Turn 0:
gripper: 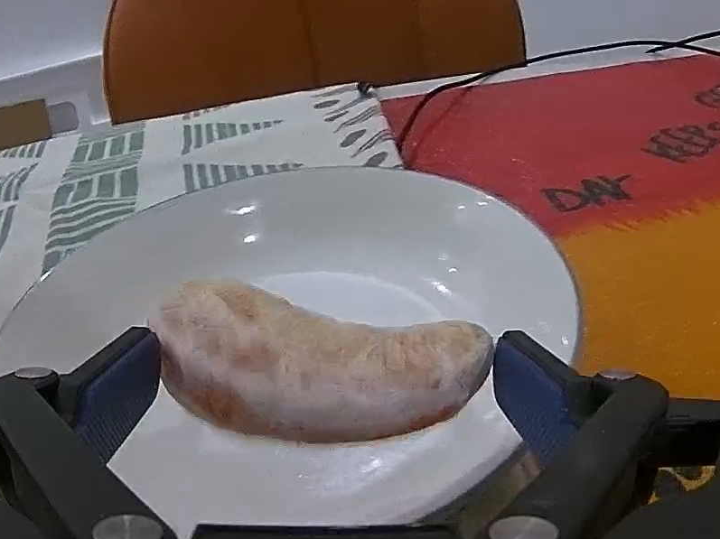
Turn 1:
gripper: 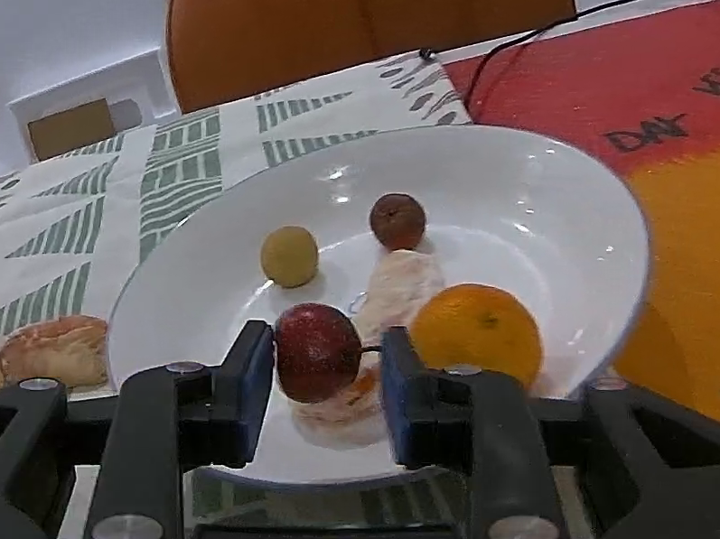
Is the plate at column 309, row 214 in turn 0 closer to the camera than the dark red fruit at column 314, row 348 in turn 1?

No.

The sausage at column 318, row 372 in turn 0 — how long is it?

~6.0 cm.

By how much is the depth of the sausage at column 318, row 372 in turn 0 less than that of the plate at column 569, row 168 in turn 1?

14.5 cm.

